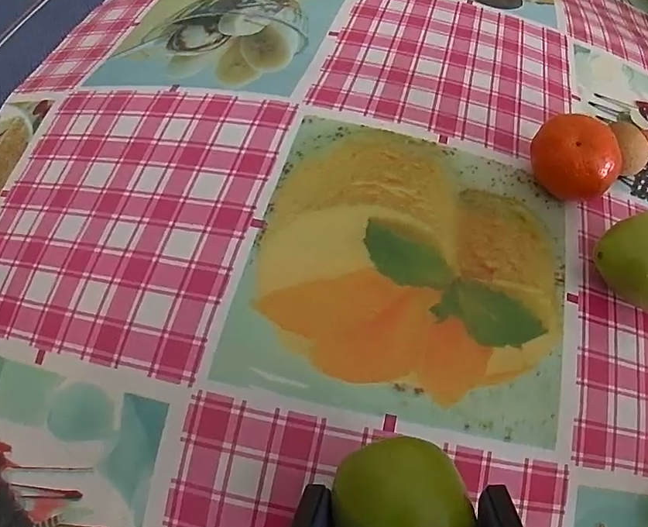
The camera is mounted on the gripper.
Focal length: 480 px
[request] i need the depth for the spot at (173, 410)
[reply] Roughly 0.138 meters.
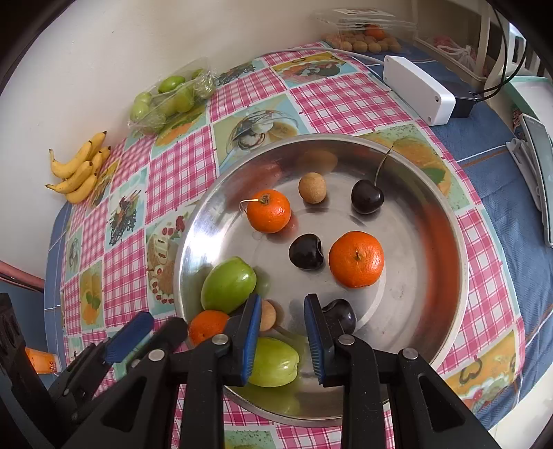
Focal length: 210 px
[request] i need the depth for the spot at (101, 278)
[reply] Roughly 0.255 meters.
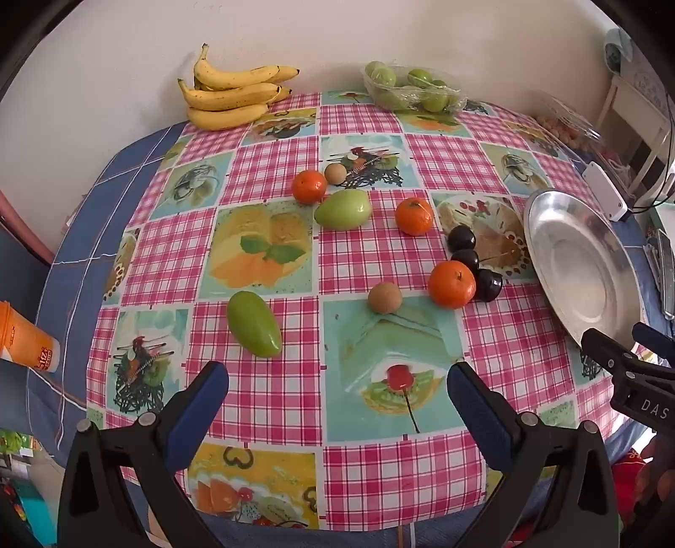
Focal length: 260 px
[request] i need the depth for the spot at (293, 302)
[reply] Roughly 0.222 meters.
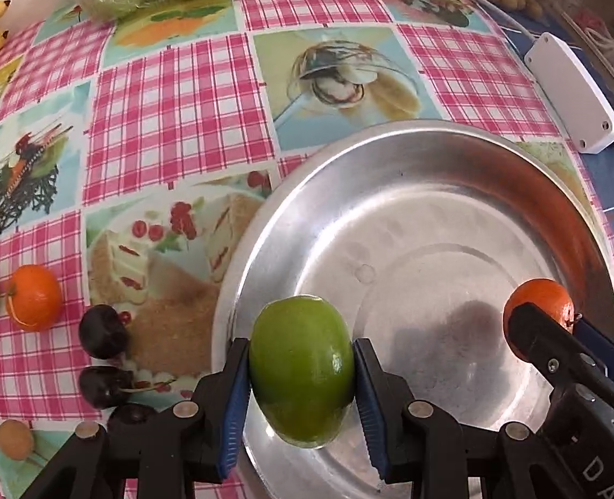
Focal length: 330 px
[request] i need the depth for the spot at (118, 16)
[reply] Roughly 0.216 meters.
